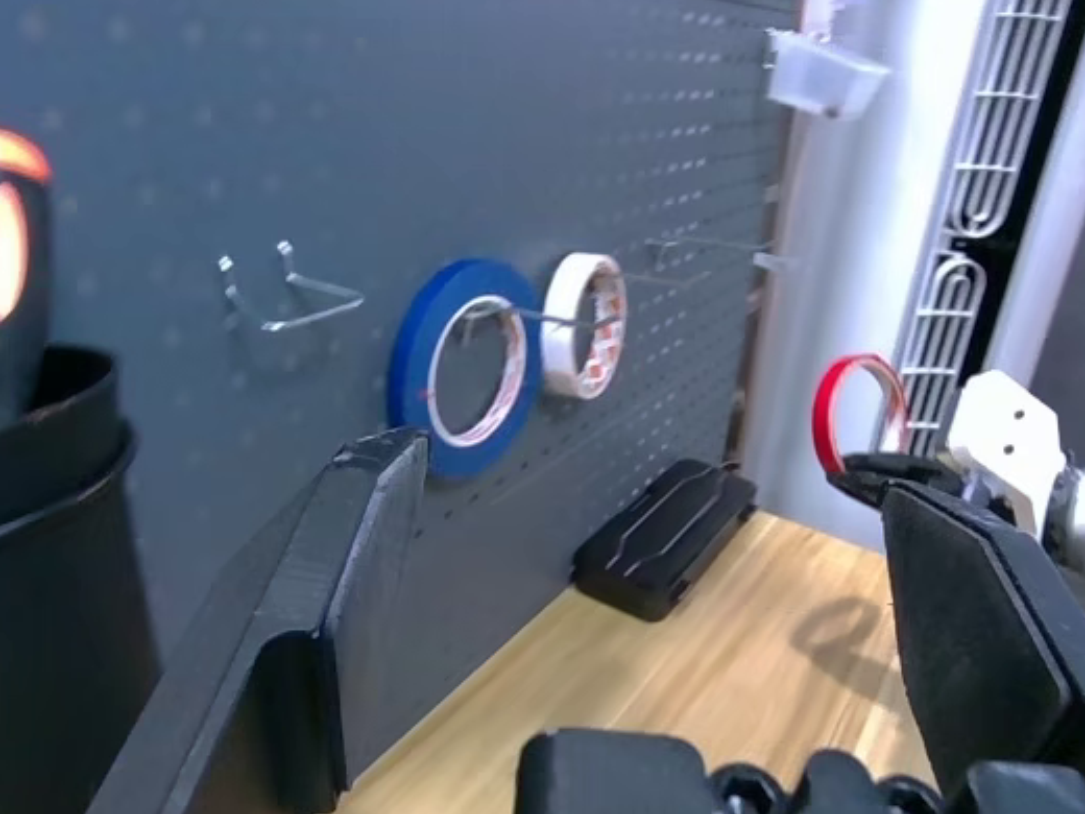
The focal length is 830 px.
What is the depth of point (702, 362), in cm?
71.2
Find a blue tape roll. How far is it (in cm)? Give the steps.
Position in the image: (466, 286)
Edge pixels: (448, 477), (484, 260)
Apparent size = √((484 − 448)² + (477 − 260)²) = 220 px
Actual size ≈ 11.2 cm
Depth = focal length × actual size ÷ apparent size = 830 × 11.2 ÷ 220 = 42.3 cm
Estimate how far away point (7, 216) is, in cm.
20.5
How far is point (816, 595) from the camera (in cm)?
63.7
